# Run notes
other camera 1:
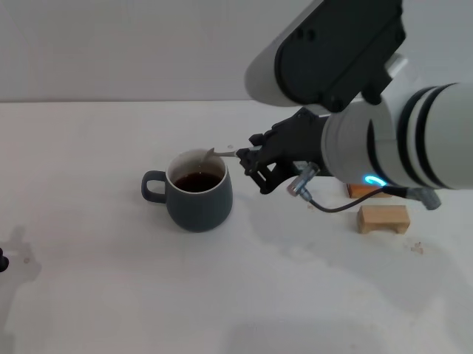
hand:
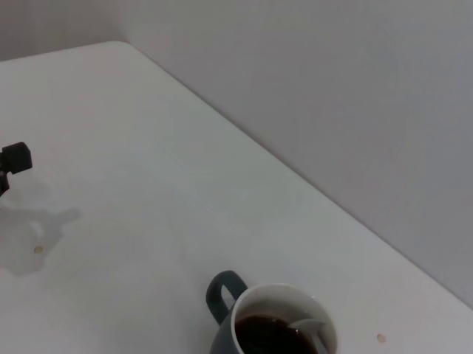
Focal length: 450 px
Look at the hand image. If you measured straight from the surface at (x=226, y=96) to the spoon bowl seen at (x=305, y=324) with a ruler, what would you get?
14.5 inches
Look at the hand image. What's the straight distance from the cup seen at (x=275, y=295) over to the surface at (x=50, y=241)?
8.8 inches
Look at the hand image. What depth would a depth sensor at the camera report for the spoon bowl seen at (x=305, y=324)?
13.8 inches
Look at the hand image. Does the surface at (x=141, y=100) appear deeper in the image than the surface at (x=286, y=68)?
yes
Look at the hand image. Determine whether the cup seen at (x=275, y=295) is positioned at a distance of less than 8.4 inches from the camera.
no
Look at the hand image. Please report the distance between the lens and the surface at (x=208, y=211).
19.8 inches
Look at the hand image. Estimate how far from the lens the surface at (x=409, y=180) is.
18.3 inches
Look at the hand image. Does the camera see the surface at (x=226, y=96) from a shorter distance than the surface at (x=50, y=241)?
no
